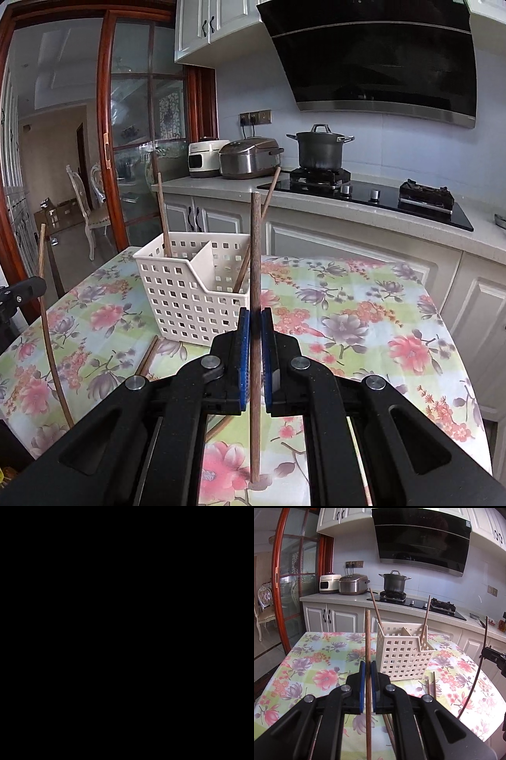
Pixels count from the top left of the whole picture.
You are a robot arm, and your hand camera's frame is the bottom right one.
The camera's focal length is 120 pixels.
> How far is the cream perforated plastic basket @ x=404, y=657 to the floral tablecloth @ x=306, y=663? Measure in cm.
Approx. 31.3 centimetres.
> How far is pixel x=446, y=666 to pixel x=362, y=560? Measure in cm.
Approx. 142.9 centimetres.
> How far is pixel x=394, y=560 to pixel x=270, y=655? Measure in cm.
Approx. 218.2 centimetres.
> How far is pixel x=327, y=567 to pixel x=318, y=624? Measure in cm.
Approx. 88.4 centimetres.
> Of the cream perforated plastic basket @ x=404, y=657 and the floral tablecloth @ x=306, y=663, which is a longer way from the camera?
The floral tablecloth.
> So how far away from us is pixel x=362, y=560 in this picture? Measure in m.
Approx. 1.275 metres.
